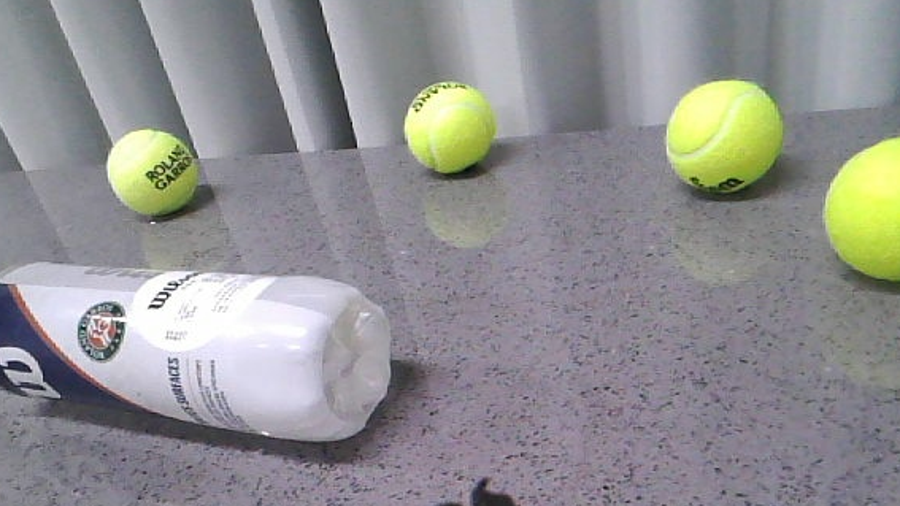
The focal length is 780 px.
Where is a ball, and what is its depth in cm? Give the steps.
Pixel: (724, 129)
Endpoints: (725, 80), (725, 192)
Size in the image = 192 − 80 = 112 px
True size ≈ 6.6 cm
Distance = focal length × true size ÷ size in the image = 780 × 6.6 ÷ 112 = 46.0 cm
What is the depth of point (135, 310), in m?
0.353
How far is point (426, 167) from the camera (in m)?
0.631
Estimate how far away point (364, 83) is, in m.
0.673
